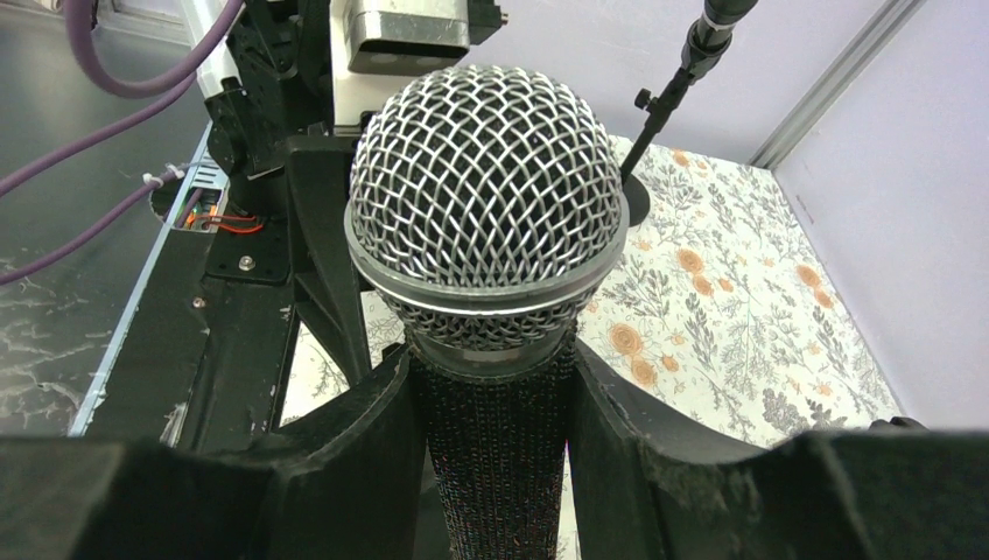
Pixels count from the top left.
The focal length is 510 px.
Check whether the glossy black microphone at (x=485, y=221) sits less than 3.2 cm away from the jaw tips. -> no
